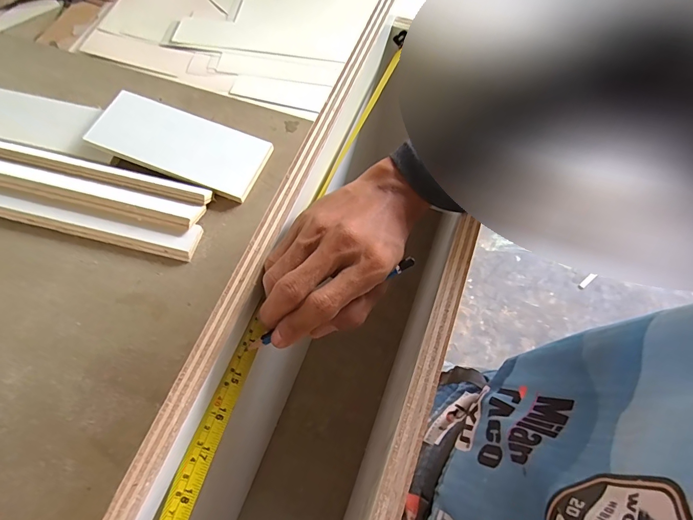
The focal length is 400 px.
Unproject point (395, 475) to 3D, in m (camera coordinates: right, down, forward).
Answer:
(0.031, 0.135, 0.248)

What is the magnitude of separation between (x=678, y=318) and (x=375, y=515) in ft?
0.78

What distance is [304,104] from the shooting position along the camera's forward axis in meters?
1.83

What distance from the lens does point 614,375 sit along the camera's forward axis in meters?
0.30

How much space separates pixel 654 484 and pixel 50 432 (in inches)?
25.68

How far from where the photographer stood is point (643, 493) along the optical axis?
223 millimetres

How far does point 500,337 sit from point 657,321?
115.6cm

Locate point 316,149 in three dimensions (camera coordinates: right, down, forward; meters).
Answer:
(-0.025, -0.091, 0.324)

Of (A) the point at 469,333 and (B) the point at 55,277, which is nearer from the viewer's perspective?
(B) the point at 55,277

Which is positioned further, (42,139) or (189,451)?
(42,139)

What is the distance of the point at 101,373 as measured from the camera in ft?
1.85

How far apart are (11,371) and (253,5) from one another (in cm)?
191.6

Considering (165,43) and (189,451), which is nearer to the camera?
(189,451)

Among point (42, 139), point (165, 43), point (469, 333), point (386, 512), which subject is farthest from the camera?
point (165, 43)

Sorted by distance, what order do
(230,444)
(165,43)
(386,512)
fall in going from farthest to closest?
(165,43) > (230,444) > (386,512)

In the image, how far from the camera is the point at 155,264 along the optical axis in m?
0.63

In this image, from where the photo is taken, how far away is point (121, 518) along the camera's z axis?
0.22 meters

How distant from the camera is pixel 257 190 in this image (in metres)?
0.69

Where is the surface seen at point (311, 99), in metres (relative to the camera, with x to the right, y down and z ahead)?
(-0.158, -0.738, 1.818)

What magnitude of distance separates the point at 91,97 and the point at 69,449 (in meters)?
0.64

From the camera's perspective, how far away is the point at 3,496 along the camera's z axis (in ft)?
1.64

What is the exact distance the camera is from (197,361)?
25.5 cm

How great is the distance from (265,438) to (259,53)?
177.2cm
